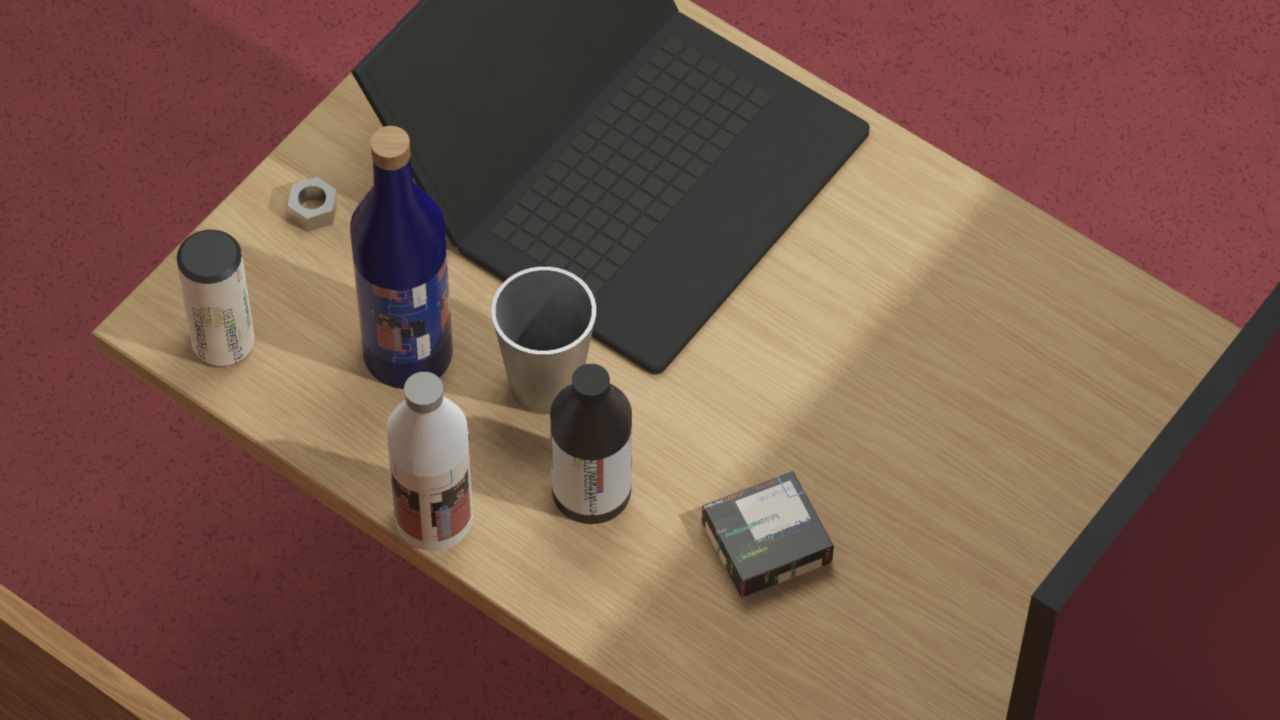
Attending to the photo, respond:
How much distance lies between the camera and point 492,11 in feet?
10.087

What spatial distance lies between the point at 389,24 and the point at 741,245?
41.13 inches

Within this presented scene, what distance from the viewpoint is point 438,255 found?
2.894m

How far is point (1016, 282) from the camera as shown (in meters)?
3.091

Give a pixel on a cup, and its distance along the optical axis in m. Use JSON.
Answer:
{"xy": [542, 332], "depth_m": 3.020}

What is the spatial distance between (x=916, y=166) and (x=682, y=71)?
0.736 feet

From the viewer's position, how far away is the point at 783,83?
3.188 meters

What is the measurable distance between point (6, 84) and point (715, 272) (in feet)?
3.955

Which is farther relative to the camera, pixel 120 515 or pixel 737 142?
pixel 120 515

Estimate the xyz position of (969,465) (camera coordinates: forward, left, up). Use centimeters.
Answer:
(299.3, -27.3, -8.7)

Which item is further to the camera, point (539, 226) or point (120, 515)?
point (120, 515)

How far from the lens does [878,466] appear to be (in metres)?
2.992

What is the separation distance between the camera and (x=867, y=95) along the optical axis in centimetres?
398.6

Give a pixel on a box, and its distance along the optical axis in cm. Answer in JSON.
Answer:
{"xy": [767, 534], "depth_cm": 292.4}

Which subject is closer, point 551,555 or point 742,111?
point 551,555

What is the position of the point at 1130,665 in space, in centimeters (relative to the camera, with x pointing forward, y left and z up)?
(263.8, -35.8, -22.3)

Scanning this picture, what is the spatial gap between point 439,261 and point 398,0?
1199 millimetres

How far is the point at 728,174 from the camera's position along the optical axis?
3.135m

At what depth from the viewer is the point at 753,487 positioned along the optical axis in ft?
9.670
